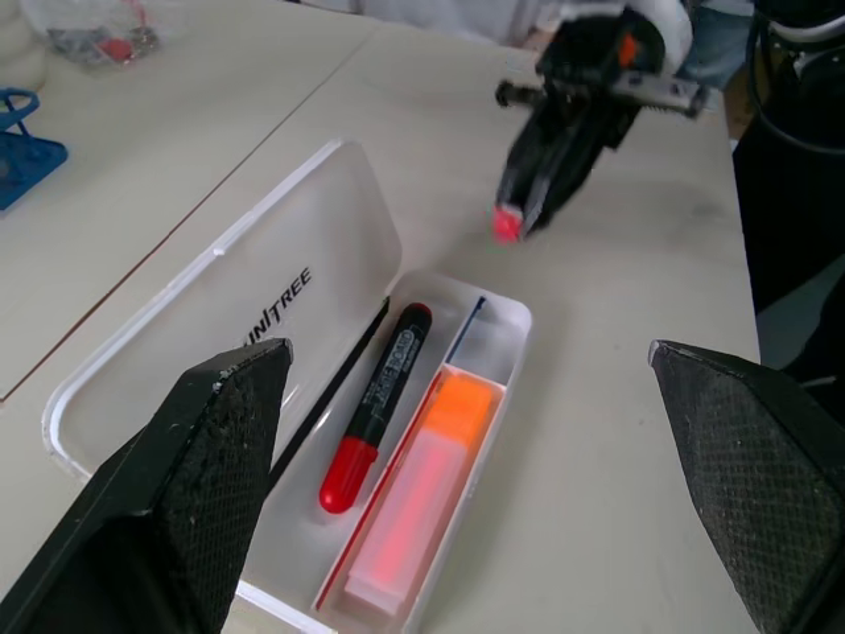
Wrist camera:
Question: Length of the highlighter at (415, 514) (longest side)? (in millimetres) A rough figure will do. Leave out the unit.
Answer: 114

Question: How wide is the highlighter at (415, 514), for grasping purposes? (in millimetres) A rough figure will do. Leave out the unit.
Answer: 27

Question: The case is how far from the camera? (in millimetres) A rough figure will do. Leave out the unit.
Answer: 252

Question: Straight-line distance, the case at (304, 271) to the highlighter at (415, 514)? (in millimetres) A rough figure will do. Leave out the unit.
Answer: 124

